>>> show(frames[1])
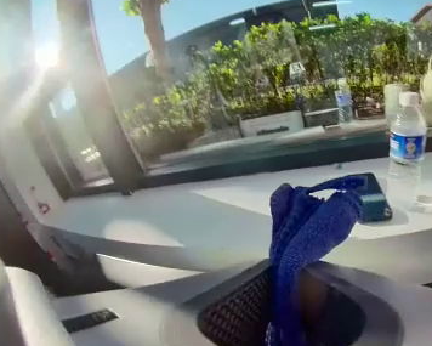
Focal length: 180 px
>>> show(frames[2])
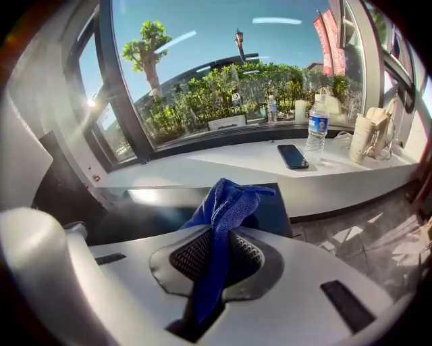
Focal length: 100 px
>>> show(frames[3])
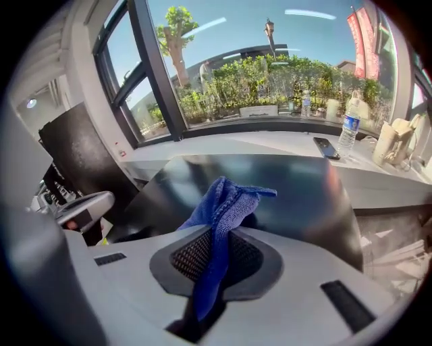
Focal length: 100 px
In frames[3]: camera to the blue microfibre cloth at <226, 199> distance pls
approximately 10.7 centimeters

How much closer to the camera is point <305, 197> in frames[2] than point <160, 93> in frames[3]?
20.2 centimeters

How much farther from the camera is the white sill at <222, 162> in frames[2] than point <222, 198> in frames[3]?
32.5 centimeters

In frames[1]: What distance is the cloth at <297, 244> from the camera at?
approximately 9.0 centimeters

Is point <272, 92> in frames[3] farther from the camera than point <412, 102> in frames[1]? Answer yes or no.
yes

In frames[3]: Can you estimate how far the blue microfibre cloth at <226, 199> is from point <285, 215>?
approximately 8.5 centimeters

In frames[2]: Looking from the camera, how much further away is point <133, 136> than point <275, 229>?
approximately 46.3 centimeters

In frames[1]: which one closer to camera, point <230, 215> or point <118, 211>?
point <230, 215>

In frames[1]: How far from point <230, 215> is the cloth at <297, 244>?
approximately 39.1 centimeters

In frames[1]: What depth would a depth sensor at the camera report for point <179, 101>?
approximately 70.2 centimeters

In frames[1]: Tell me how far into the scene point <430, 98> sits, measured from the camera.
approximately 33.5 centimeters

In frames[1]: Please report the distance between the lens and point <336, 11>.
approximately 36.7 centimeters

